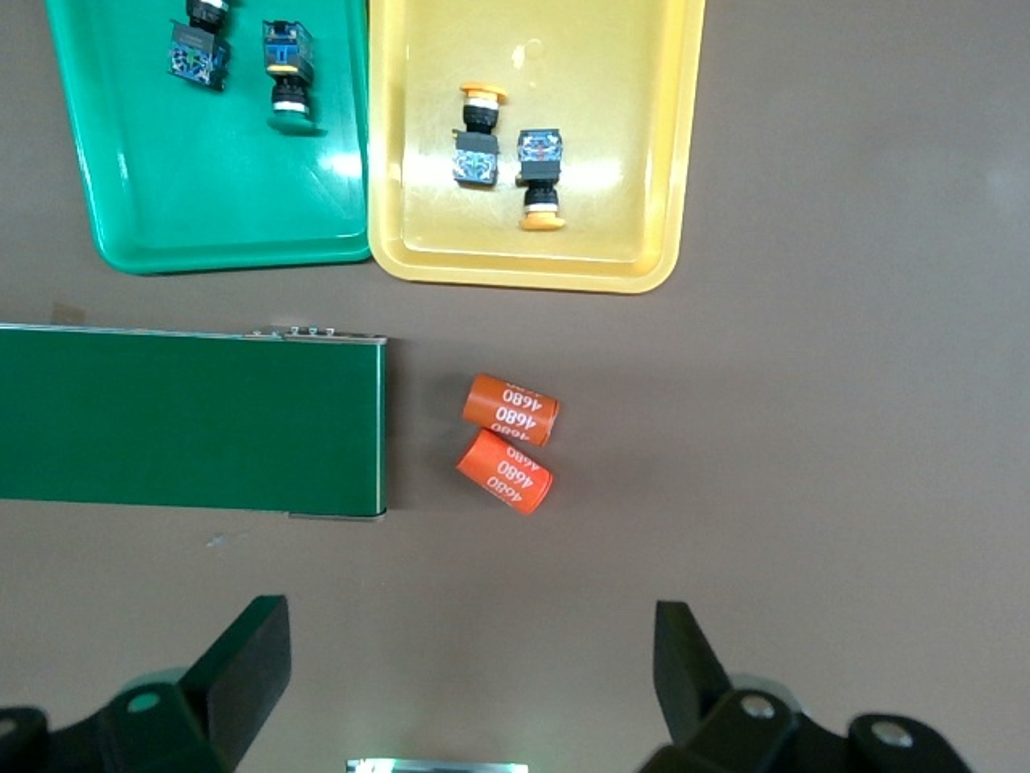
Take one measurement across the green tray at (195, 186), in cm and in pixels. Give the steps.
Actual span ≈ 23.9 cm
Opposite edges: (73, 136), (366, 136)
Span in pixels = 366 − 73 = 293 px
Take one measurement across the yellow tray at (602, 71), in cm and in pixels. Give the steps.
Actual span ≈ 26.3 cm
Opposite edges: (371, 142), (688, 146)
Span in pixels = √((688 − 371)² + (146 − 142)²) = 317 px
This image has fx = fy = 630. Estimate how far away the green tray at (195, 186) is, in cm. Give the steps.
Depth = focal length × actual span ÷ span in pixels = 630 × 23.9 ÷ 293 = 51.4 cm
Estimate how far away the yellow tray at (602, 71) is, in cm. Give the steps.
Depth = focal length × actual span ÷ span in pixels = 630 × 26.3 ÷ 317 = 52.3 cm
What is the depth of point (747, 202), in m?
0.549
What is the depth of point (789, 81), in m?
0.528
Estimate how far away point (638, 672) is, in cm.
65.5
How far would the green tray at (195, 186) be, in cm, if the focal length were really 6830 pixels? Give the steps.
Depth = focal length × actual span ÷ span in pixels = 6830 × 23.9 ÷ 293 = 557.1 cm
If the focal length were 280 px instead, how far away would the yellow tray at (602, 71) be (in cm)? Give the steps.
Depth = focal length × actual span ÷ span in pixels = 280 × 26.3 ÷ 317 = 23.2 cm
